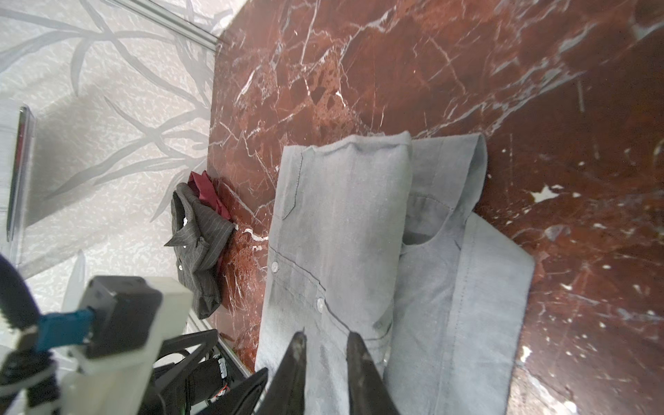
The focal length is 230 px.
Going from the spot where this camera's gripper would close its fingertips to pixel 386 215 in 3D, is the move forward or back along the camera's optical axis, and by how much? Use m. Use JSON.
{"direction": "forward", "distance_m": 0.053}

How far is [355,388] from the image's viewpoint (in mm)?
68

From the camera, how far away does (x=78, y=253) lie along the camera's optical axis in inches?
22.10

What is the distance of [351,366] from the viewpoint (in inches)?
2.98

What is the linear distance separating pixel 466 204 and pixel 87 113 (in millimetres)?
797

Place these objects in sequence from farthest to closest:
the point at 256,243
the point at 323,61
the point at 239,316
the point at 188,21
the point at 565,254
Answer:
1. the point at 188,21
2. the point at 239,316
3. the point at 256,243
4. the point at 323,61
5. the point at 565,254

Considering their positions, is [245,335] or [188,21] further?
[188,21]

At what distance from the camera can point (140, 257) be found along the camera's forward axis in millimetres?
642

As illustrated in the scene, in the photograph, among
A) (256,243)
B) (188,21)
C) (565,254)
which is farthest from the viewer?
(188,21)

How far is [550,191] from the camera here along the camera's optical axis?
151 mm

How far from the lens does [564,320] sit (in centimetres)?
14.3

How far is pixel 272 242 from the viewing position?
28.8 centimetres

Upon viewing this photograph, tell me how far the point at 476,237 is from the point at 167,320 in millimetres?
216

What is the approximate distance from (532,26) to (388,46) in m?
0.120

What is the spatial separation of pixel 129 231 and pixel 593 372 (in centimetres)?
83.2

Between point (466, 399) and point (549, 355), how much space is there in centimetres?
6.7

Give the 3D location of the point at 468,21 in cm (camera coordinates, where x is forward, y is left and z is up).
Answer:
(19.1, -11.9, 14.4)

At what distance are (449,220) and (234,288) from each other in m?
0.435

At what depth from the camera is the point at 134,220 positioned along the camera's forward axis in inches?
24.71

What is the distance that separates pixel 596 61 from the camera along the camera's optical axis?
0.140m

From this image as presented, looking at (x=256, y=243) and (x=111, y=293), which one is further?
(x=256, y=243)

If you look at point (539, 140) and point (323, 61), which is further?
point (323, 61)

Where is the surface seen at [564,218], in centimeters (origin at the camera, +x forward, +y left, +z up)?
(14.6, -15.1, -0.5)

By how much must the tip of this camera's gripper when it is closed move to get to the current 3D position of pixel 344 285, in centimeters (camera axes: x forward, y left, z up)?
(6.9, -1.6, 0.1)

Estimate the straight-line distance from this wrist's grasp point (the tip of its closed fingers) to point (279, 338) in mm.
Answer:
190

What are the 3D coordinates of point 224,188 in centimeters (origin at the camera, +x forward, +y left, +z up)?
(55.4, 23.4, 4.5)

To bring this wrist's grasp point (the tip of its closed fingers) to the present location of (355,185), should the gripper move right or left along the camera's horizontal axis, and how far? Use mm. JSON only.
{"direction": "right", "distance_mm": 24}
